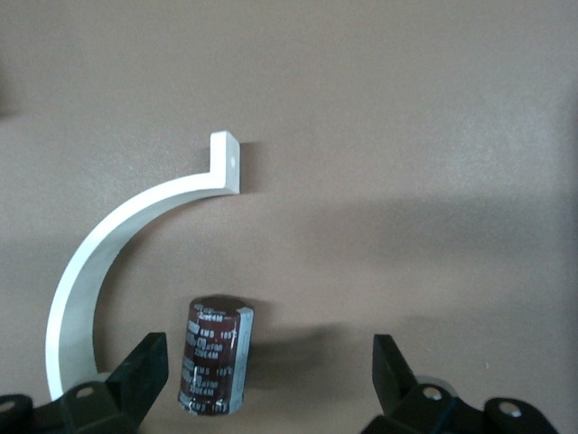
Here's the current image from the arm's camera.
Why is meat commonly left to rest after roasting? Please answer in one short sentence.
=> Resting helps the meat retain its juices when it is carved.
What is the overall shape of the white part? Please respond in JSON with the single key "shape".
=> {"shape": "curved arc"}
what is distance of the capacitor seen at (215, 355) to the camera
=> ~5.9 inches
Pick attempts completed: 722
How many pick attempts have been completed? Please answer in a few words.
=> 722 pick attempts.
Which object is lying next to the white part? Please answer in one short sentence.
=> A dark capacitor with a pale stripe is lying next to the white part.
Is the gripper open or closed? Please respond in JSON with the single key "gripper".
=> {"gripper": "open"}
